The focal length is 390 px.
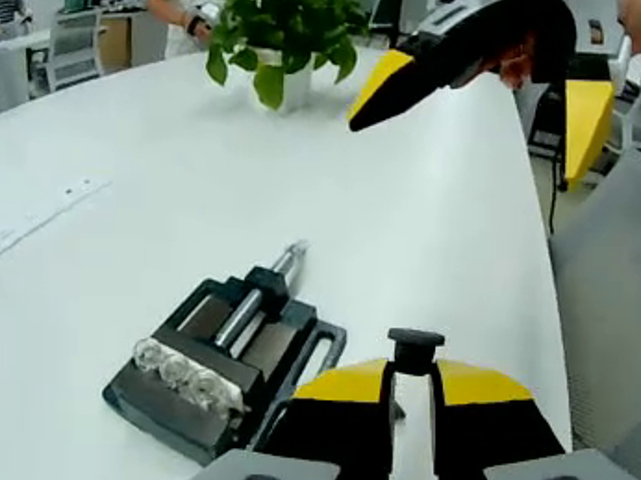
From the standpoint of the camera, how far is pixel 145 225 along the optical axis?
1.384 ft

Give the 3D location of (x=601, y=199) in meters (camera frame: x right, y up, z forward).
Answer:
(0.326, 0.041, 0.371)

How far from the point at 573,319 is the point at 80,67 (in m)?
3.437

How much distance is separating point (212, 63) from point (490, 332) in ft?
2.211

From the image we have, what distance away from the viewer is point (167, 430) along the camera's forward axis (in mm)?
197

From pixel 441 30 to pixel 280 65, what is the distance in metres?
0.573

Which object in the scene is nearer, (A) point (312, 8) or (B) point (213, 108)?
(A) point (312, 8)

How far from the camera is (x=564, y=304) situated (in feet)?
1.164

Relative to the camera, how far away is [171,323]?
0.301m

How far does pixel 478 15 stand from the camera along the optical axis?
6.91 inches

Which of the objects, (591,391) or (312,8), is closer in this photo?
(591,391)

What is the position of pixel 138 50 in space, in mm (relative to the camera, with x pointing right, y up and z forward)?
(-2372, 2175, 4055)

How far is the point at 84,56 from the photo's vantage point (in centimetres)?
251.2

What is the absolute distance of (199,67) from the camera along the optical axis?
45.79 inches

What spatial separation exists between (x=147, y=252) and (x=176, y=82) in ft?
2.546

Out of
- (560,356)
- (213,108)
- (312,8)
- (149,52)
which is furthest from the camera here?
(149,52)

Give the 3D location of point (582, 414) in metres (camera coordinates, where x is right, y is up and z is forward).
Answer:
(0.204, -0.154, 0.247)

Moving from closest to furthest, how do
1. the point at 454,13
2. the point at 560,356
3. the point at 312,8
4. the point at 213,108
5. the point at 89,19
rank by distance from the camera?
the point at 454,13 < the point at 560,356 < the point at 312,8 < the point at 213,108 < the point at 89,19

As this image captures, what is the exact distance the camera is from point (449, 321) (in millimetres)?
330

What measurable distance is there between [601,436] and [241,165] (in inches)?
21.33

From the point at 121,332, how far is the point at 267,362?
0.137 metres

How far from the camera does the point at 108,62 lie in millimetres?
3908

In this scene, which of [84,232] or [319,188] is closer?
[84,232]
